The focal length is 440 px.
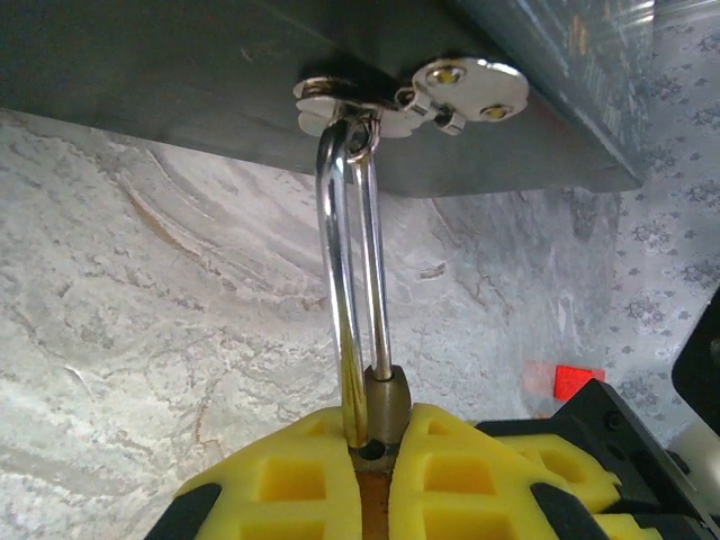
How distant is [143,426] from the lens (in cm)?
10.9

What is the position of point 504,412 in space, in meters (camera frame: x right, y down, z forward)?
(0.099, 0.096, 0.296)

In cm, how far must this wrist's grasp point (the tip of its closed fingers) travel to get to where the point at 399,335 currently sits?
10.5

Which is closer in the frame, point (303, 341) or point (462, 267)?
point (303, 341)

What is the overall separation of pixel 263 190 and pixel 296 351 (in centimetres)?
5.5

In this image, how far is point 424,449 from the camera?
0.236ft

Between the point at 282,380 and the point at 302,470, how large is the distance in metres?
0.077

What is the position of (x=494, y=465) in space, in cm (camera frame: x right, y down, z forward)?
(2.1, 3.0, 6.7)

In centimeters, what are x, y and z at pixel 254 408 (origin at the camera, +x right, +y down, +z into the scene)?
(-3.2, 4.3, 13.7)

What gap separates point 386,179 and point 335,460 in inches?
4.38

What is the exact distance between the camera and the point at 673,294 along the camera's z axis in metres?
0.576

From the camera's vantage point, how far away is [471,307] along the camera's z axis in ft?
0.832

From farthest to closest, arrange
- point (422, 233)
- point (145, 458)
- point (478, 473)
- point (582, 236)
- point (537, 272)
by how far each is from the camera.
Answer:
point (582, 236)
point (537, 272)
point (422, 233)
point (145, 458)
point (478, 473)

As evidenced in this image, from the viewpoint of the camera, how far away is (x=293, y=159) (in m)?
0.124

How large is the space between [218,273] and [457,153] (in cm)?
7.4

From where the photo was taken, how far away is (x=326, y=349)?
0.163m

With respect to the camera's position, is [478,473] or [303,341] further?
[303,341]

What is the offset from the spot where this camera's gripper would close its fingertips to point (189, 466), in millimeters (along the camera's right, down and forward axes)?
(-48, 19, 27)

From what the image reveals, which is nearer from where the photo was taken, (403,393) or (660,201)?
(403,393)

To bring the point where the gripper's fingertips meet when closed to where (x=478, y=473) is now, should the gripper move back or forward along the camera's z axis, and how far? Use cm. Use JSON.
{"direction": "back", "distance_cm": 2.6}

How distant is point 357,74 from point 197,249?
0.241 ft

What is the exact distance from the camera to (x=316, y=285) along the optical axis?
0.516ft

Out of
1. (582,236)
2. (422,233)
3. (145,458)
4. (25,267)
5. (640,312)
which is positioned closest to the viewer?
(25,267)

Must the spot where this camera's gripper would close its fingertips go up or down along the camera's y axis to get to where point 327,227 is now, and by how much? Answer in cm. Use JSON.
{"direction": "up", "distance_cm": 4.1}

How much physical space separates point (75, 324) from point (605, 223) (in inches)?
22.07

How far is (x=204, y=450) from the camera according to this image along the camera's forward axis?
0.405 feet

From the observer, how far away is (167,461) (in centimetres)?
11.5
